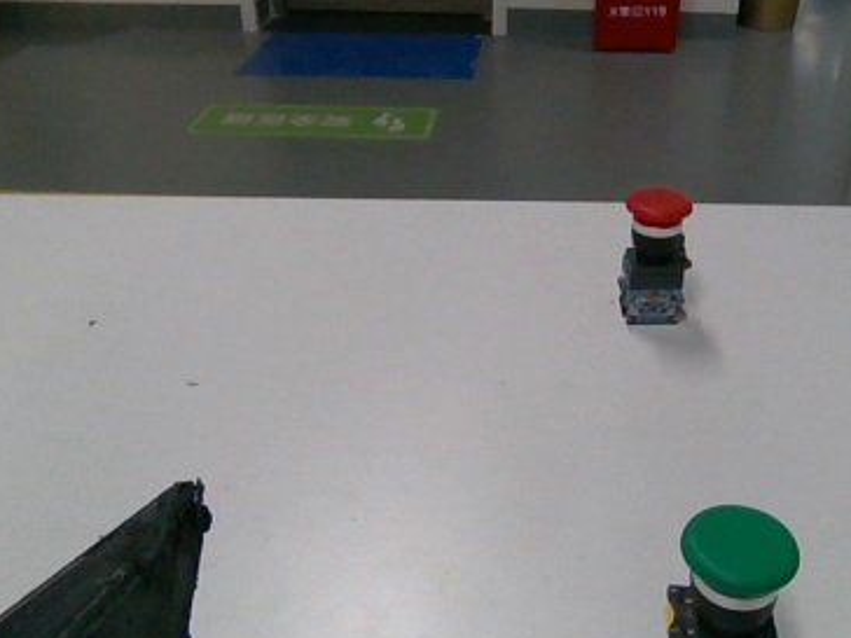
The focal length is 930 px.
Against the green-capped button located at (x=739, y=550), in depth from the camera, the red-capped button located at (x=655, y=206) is farther.
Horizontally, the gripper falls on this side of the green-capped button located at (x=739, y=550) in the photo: left
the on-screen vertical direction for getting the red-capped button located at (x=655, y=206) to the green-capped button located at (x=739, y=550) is down
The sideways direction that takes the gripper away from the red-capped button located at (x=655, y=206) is left.
